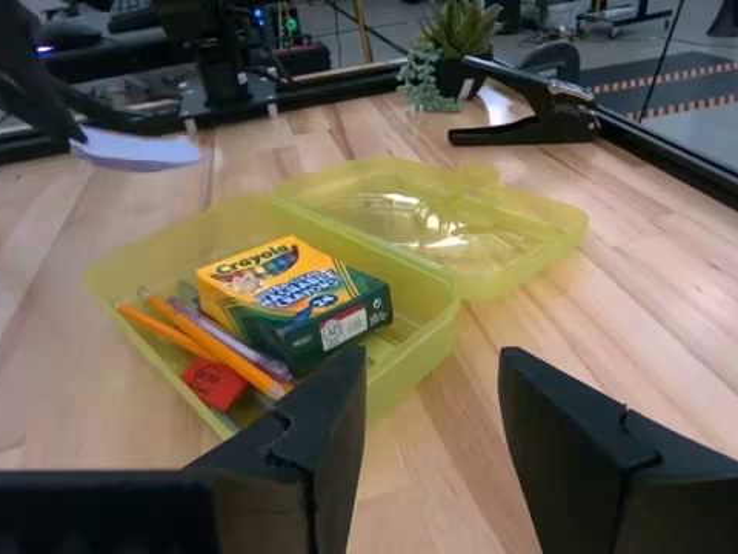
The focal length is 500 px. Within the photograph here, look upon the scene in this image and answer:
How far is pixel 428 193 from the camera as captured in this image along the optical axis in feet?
1.402

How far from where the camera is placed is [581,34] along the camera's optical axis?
3595mm

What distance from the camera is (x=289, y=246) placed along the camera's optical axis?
0.327 metres

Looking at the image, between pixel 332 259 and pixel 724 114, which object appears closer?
pixel 332 259

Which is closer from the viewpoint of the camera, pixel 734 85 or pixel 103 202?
pixel 103 202

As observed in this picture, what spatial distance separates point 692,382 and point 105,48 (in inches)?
40.75

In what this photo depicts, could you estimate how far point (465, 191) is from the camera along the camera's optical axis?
1.351 feet

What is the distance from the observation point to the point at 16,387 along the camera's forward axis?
0.299 metres

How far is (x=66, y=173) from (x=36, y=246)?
0.587ft

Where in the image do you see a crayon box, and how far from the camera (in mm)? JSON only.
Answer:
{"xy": [295, 296], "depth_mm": 280}

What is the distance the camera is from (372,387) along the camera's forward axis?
0.231m

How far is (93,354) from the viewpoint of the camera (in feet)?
1.031

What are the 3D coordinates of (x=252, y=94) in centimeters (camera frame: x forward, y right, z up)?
(65.6, -15.0, 23.7)

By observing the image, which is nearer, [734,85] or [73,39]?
[73,39]

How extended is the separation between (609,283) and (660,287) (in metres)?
0.030

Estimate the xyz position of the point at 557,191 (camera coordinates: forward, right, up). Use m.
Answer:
(0.411, 0.159, 0.072)

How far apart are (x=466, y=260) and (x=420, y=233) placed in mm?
52

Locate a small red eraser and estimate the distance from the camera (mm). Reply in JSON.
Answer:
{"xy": [216, 380], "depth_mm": 265}

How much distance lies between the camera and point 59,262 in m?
0.416
